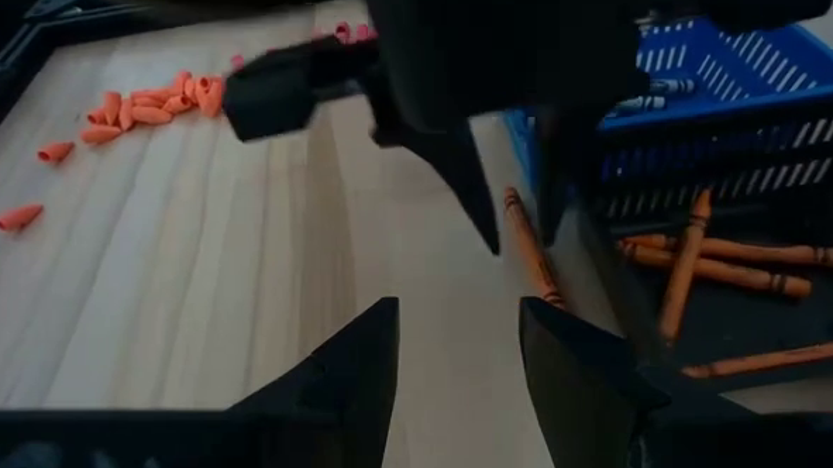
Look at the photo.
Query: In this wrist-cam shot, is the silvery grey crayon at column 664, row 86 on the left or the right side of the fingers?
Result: Right
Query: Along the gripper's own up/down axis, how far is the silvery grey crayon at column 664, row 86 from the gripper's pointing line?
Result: Up: 0.049m
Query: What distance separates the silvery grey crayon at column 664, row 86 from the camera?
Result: Approx. 0.269m
